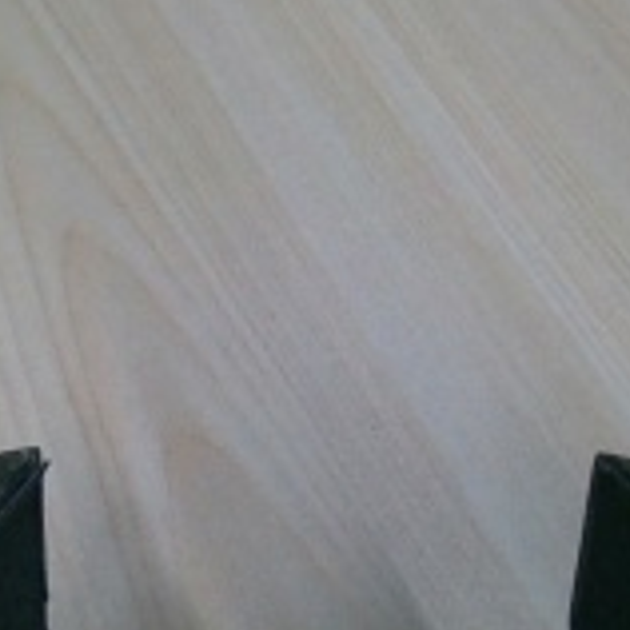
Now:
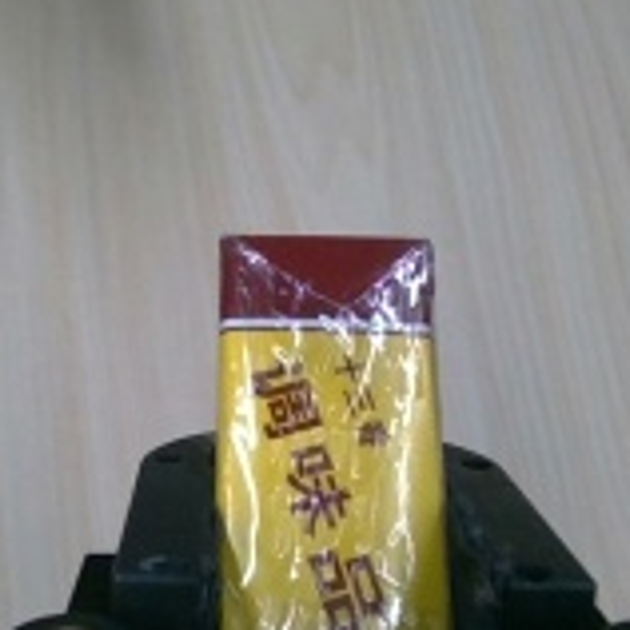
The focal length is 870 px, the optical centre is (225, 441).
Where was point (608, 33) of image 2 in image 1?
out of view
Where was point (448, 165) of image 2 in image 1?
out of view
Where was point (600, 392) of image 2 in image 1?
out of view
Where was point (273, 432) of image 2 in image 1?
moved
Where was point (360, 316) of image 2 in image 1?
moved
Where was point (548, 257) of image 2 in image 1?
out of view
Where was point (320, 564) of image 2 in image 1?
moved
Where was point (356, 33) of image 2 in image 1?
out of view
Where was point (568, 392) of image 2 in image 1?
out of view
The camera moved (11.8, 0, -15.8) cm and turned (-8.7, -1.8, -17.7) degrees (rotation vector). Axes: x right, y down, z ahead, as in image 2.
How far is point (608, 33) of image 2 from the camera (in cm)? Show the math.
In image 1: out of view, so can't triangulate
Estimated depth ≈ 37.3 cm
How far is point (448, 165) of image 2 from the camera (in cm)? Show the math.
In image 1: out of view, so can't triangulate
Estimated depth ≈ 34.6 cm
